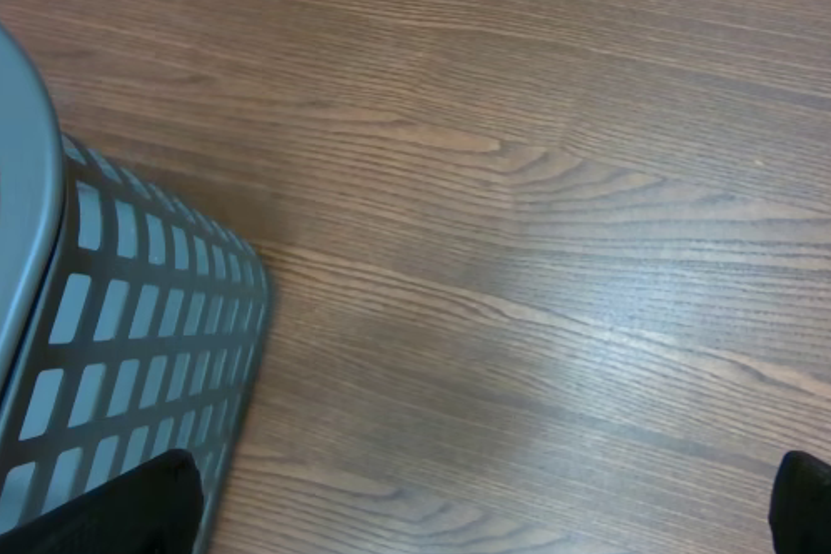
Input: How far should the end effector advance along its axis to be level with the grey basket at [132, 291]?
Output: 13.9 cm.
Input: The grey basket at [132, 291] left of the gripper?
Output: Yes.
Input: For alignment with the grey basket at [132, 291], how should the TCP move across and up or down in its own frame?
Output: Left: 15.0 cm; down: 3.1 cm.
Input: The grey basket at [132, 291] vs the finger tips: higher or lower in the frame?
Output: Higher.
